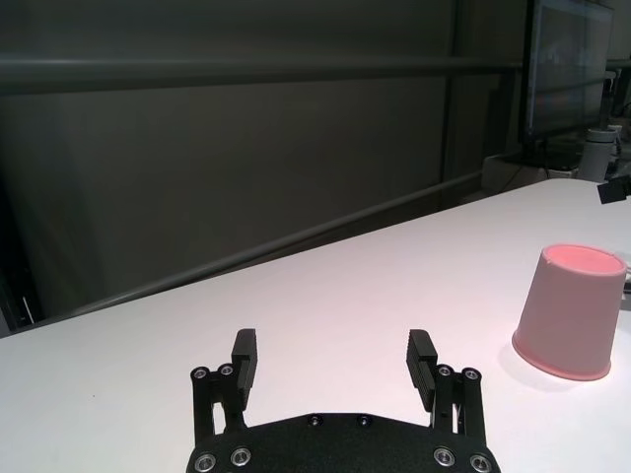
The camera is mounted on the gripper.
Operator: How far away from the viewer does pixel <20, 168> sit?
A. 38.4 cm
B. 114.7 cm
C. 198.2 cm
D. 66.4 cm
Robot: D
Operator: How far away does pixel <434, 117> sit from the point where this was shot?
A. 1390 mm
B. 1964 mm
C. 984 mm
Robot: A
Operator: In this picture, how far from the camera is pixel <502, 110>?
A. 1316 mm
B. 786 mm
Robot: A
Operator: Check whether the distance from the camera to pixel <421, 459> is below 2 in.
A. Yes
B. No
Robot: B
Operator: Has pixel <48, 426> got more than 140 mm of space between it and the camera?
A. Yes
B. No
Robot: A
